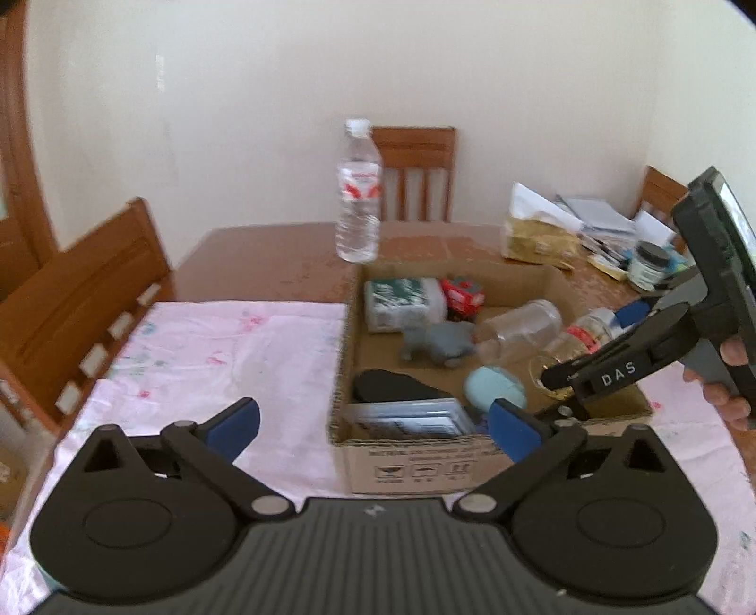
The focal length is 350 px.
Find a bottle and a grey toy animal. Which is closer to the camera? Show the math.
Bottle: pixel (360, 169), depth ≈ 46.6 cm
Grey toy animal: pixel (447, 342), depth ≈ 31.9 cm
Compare the depths: 31.9 < 46.6
Answer: grey toy animal
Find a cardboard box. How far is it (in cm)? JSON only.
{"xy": [452, 464], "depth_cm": 21.7}
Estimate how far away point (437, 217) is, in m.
1.267
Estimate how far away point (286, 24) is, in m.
0.875
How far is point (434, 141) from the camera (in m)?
1.111
